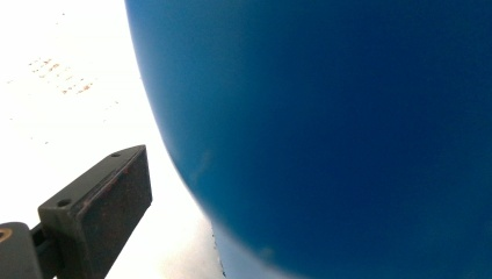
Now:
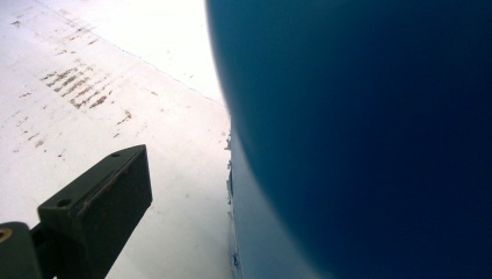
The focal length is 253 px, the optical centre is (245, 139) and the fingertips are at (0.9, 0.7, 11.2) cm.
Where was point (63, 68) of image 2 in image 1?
[47, 53]
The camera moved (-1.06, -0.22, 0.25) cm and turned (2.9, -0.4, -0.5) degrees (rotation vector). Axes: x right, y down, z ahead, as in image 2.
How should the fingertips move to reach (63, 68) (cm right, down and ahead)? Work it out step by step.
Same point in image 1: (47, 53)
Lens distortion: small
Without the rotation = (47, 53) rotated by (-2.9, 0.4, 0.5) degrees = (54, 66)
Shift in x = 54 - 63 = -9 px, too small to triangulate
Estimated depth ~ 24.6 cm
Right of the camera ~ -17.9 cm
Down from the camera ~ -7.0 cm
From the fingertips = (right, down, depth) - fingertips = (-17.9, -7.0, 24.6) - (0.9, 0.7, 11.2) = (-18.8, -7.7, 13.4) cm
Between the fingers? no
